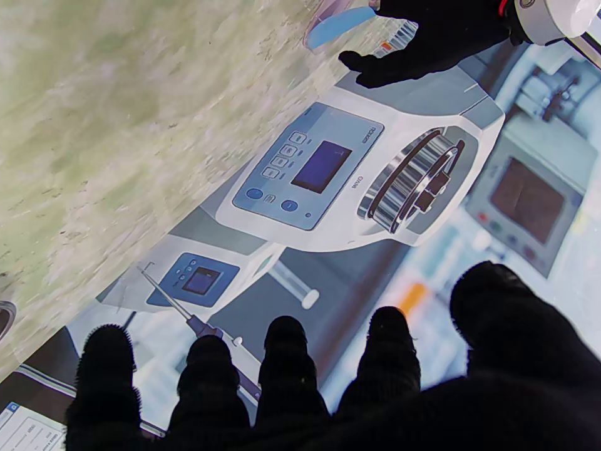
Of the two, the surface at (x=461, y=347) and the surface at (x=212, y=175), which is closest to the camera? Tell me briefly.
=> It looks like the surface at (x=212, y=175) is nearer.
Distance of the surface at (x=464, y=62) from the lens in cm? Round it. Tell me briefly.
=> The surface at (x=464, y=62) sits about 94cm away.
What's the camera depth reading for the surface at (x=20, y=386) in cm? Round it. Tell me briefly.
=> That's 47cm.
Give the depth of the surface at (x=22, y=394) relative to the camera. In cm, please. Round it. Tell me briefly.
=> The camera is 47cm from the surface at (x=22, y=394).
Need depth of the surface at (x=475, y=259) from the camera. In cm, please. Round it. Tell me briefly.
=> Depth: 72cm.
